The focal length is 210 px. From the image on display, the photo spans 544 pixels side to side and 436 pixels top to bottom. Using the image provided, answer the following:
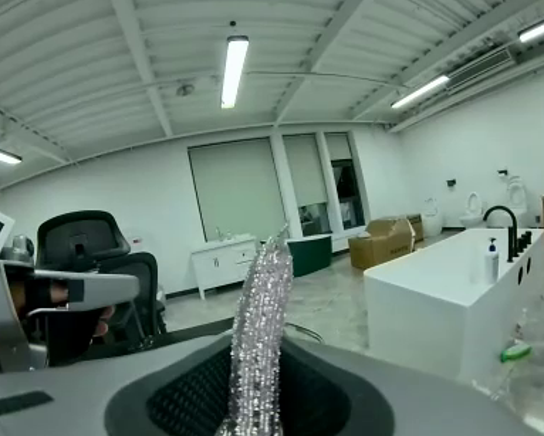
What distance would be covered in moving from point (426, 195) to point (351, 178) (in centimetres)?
178.8

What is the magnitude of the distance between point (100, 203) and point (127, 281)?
3.799m

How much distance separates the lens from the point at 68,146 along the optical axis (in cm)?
253.8

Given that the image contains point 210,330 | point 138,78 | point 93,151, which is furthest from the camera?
point 93,151

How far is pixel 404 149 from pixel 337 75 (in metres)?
3.071

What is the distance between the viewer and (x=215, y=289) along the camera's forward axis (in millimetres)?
3294

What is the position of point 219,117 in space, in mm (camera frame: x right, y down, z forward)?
(-864, -1708, 3393)

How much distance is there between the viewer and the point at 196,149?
355.4cm

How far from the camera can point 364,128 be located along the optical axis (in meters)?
4.409

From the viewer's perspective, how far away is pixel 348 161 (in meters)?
4.433

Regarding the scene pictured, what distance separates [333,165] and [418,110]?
222.5cm

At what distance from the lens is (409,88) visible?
2.965 m

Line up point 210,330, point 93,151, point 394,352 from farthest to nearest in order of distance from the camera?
point 93,151 → point 394,352 → point 210,330

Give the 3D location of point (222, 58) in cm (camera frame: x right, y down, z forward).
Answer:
(-52.5, -178.1, 207.1)

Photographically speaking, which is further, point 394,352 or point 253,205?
point 253,205

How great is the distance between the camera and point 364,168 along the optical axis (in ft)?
14.156

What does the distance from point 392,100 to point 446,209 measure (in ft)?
8.034

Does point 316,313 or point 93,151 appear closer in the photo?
point 316,313

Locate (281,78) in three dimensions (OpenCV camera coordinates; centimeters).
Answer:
(15.7, -193.7, 273.1)

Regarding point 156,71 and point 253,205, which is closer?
point 156,71

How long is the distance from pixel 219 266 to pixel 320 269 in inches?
63.09

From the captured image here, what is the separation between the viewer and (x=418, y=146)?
165.77 inches

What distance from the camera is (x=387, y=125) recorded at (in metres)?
4.586
